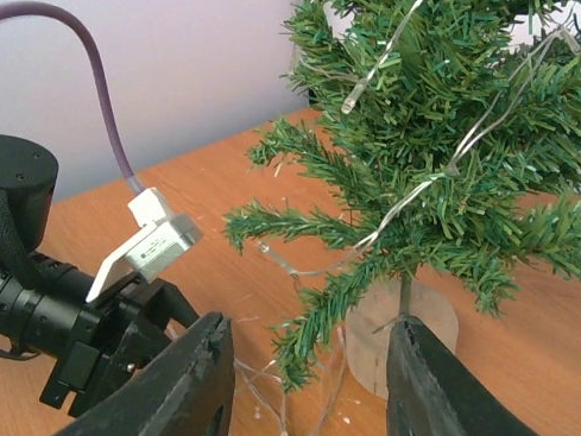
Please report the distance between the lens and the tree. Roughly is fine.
~222 mm.
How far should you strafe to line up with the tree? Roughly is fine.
Right 66 mm.
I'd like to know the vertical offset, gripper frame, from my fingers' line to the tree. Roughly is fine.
Up 18 mm.
